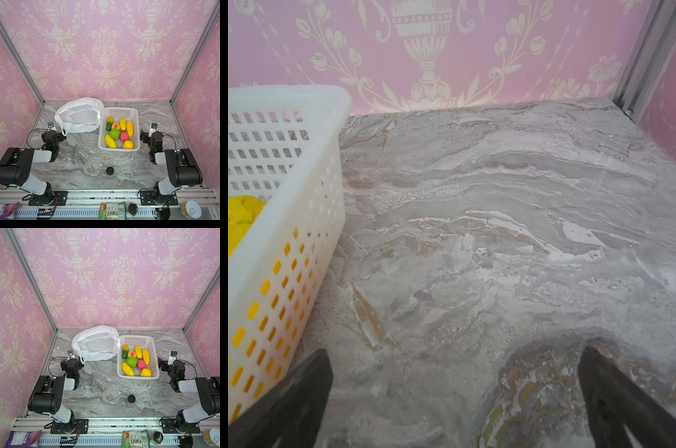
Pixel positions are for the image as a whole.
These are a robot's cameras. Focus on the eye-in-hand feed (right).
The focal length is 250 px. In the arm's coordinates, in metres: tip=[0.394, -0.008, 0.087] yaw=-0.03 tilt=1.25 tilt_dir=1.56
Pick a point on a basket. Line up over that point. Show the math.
Basket: pixel (248, 101)
Spot straight below the gripper: (457, 406)
Gap right in the image ≈ -0.162 m
Gap up in the image ≈ 0.177 m
Image right, in the arm's axes = (cos(yaw), sin(yaw)) = (cos(-0.03), sin(-0.03)) = (1.000, -0.030)
Image up, in the arm's axes = (-sin(yaw), cos(yaw)) = (0.030, 1.000)
Move = gap right × image right + gap up × image up = -0.162 × (1.000, -0.030) + 0.177 × (0.030, 1.000) = (-0.157, 0.182) m
New position = tip + move = (0.394, -0.008) + (-0.157, 0.182) = (0.237, 0.174) m
Distance to move = √((-0.157)² + 0.182²) = 0.240 m
Lined up already (within 0.02 m)? 0.240 ≥ 0.02, so no
